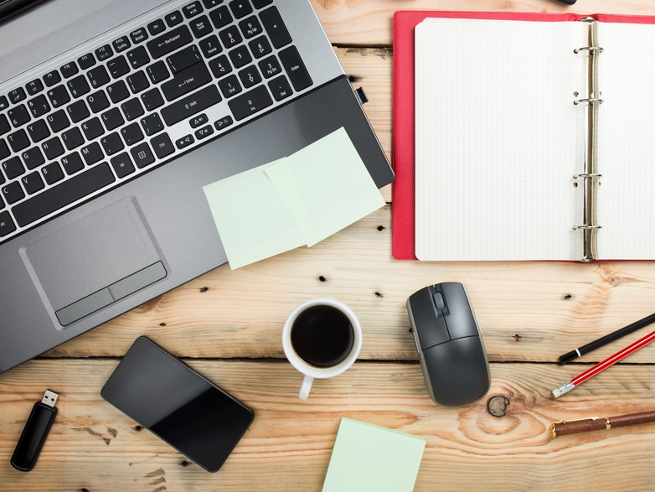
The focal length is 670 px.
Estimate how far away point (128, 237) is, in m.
0.54
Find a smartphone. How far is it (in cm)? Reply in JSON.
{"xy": [177, 404], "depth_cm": 57.1}
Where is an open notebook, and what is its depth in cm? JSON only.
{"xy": [584, 137], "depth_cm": 58.8}
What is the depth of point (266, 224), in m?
0.56
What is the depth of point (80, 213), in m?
0.54
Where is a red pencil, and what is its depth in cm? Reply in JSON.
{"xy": [636, 346], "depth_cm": 59.1}
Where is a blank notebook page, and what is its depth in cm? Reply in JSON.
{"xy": [497, 137], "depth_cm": 58.8}
